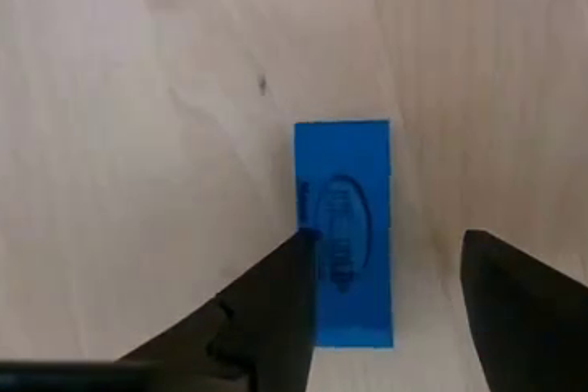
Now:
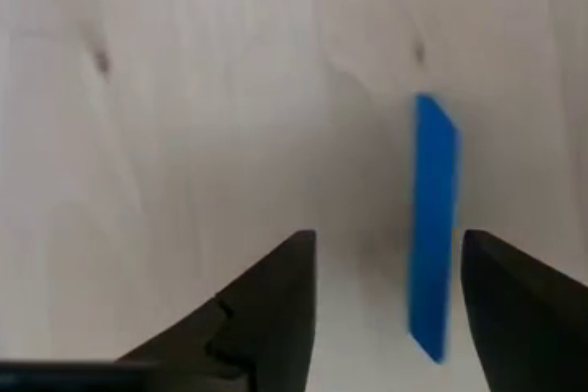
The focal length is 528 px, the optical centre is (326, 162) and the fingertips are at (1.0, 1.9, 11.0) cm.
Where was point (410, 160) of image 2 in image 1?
[271, 186]
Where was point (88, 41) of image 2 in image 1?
out of view
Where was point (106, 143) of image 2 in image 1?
out of view
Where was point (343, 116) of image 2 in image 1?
[197, 150]
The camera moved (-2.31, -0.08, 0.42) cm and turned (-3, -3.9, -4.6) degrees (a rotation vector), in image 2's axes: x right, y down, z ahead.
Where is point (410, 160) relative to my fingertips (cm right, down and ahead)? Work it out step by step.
Same point in image 1: (271, 186)
Lens distortion: small
Without the rotation = (271, 186) rotated by (3, 3.9, 4.6) degrees = (307, 155)
Parallax in x = 307 − 410 = -103 px
Pixels from centre = 307 − 326 = -19 px
Depth = (focal length × move right − pixels from centre × move ahead) / parallax = (528 × (-2.31) − (-19) × 0.42) / (-103) = (-1219.68 − (-7.98)) / (-103) = -1211.7 / (-103) = 11.8 cm
Right of the camera = (x − centre x) × depth / focal length = (410 − 326) × 11.8 / 528 = 1.9 cm
Down from the camera = (y − centre y) × depth / focal length = (160 − 162) × 11.8 / 528 = 0.0 cm
Offset = (right, down, depth) − fingertips = (1.9, 0.0, 11.8) − (1.0, 1.9, 11.0) = (0.9, -1.9, 0.8) cm
Is that point where the fingertips would close? maybe
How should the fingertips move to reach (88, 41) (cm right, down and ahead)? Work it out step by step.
Same point in image 1: out of view, so can't triangulate
Estimated depth ≈ 11.4 cm
Right of the camera = (x − centre x) × depth / focal length = (88 − 326) × 11.4 / 528 = -5.1 cm
Down from the camera = (y − centre y) × depth / focal length = (41 − 162) × 11.4 / 528 = -2.6 cm
Offset = (right, down, depth) − fingertips = (-5.1, -2.6, 11.4) − (1.0, 1.9, 11.0) = (-6.1, -4.5, 0.4) cm
Is that point where the fingertips would close? no
